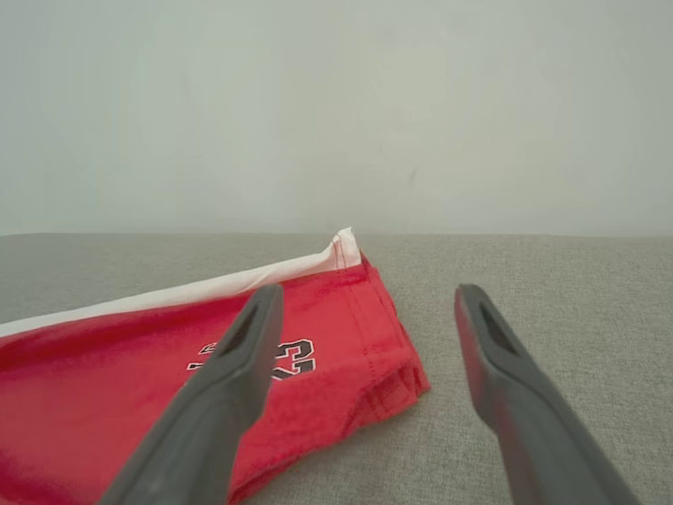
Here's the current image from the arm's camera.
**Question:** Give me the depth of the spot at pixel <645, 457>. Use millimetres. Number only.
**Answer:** 150

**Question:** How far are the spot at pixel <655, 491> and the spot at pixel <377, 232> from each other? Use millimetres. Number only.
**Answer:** 398

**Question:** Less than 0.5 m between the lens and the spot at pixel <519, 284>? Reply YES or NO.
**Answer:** YES

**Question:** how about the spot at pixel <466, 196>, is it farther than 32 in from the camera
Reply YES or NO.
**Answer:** NO

